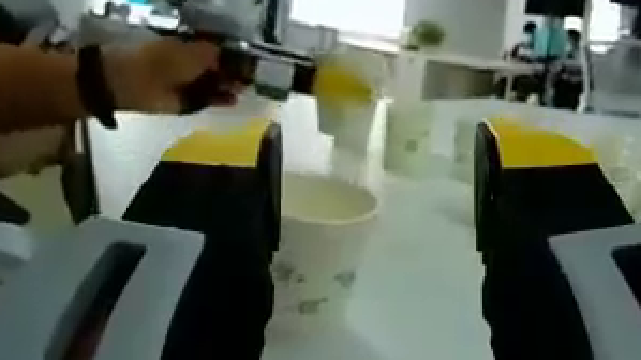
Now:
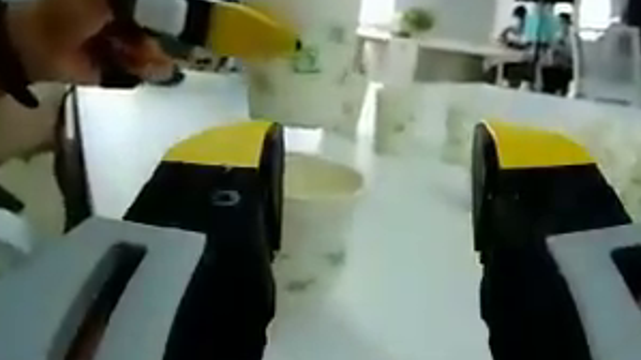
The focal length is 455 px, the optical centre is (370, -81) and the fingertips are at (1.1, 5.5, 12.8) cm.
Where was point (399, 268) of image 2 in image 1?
[409, 287]
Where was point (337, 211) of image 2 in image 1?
[349, 233]
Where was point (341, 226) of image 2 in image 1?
[353, 248]
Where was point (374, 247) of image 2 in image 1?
[384, 268]
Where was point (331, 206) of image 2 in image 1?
[342, 229]
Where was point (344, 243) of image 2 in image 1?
[355, 264]
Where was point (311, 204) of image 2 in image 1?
[324, 227]
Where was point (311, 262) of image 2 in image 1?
[323, 284]
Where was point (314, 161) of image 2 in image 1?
[323, 180]
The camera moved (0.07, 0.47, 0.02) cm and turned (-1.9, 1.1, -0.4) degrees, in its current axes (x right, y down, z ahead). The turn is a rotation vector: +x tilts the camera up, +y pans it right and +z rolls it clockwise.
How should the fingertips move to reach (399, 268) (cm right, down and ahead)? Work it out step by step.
Same point in image 1: (409, 287)
Lens distortion: too large to triangulate
Depth ≈ 24.5 cm
Right of the camera ≈ 2.0 cm
Down from the camera ≈ 24.2 cm
Offset = (right, down, depth) − fingertips = (2.0, 24.2, 24.5) − (1.1, 5.5, 12.8) = (0.9, 18.7, 11.7) cm
Would closing now pinch that exact spot? no
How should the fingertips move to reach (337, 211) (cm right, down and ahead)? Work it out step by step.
Same point in image 1: (349, 233)
Lens distortion: too large to triangulate
Depth ≈ 18.1 cm
Right of the camera ≈ -1.5 cm
Down from the camera ≈ 13.7 cm
Offset = (right, down, depth) − fingertips = (-1.5, 13.7, 18.1) − (1.1, 5.5, 12.8) = (-2.6, 8.2, 5.3) cm
Would closing now pinch that exact spot? no
